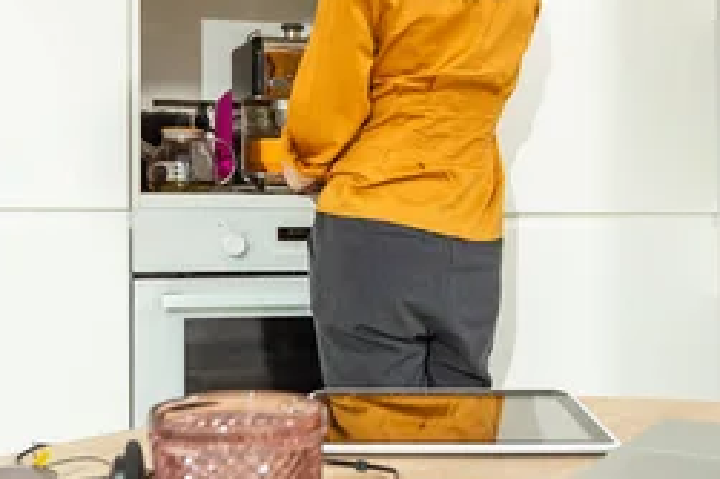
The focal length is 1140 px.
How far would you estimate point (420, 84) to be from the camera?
6.14 feet

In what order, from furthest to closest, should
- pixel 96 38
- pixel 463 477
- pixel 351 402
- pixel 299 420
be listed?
pixel 96 38
pixel 351 402
pixel 463 477
pixel 299 420

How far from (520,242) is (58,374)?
972 millimetres

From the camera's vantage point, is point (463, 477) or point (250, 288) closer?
point (463, 477)

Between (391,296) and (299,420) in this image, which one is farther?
(391,296)

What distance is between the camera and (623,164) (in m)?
2.50

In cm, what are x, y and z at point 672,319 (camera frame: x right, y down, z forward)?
(70, 18, 254)

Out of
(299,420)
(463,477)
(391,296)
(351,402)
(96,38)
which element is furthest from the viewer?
(96,38)

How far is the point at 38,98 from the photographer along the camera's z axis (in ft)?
7.16

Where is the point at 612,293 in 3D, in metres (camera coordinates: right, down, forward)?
(0.56, 0.12, 2.50)

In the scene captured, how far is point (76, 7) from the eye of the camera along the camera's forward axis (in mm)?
2196

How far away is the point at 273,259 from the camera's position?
7.58 feet

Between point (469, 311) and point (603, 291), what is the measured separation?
0.68 meters

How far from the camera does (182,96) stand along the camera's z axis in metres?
2.78

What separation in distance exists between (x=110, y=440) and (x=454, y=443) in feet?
0.96

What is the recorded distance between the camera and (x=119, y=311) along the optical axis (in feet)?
7.32

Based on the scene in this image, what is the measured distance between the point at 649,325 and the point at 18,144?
4.55 ft

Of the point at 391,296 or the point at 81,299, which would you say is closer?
the point at 391,296

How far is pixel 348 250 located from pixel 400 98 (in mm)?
266

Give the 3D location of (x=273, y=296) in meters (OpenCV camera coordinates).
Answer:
(-0.17, 0.11, 2.30)

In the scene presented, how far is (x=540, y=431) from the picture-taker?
3.08 feet

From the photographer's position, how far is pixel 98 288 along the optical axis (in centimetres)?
222

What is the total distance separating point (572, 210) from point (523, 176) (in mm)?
136
